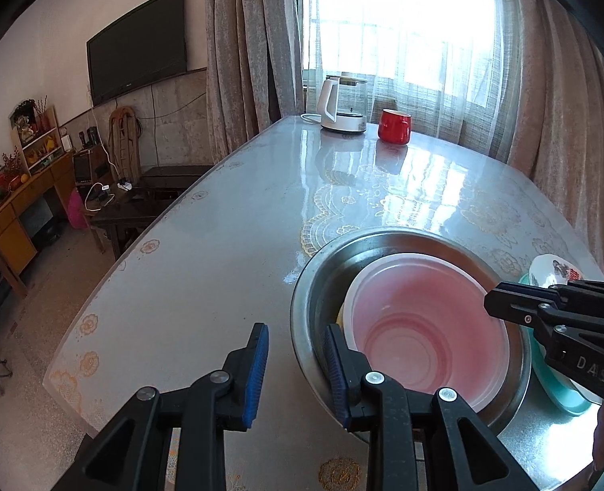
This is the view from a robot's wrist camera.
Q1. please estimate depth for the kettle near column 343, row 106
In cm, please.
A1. The kettle near column 343, row 106 sits 60.6 cm from the camera.

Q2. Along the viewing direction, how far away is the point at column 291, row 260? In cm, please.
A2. The distance between the lens and the point at column 291, row 260 is 24.2 cm.

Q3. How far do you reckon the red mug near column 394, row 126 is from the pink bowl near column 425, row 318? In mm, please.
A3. In the real scene, the red mug near column 394, row 126 and the pink bowl near column 425, row 318 are separated by 548 mm, point to point.

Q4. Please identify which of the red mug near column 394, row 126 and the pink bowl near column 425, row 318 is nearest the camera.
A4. Looking at the red mug near column 394, row 126 and the pink bowl near column 425, row 318, what sits nearer the lens is the pink bowl.

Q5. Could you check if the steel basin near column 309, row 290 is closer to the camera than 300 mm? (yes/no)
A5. Yes.

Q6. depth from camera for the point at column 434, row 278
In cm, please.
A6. In camera coordinates, the point at column 434, row 278 has a depth of 16.3 cm.

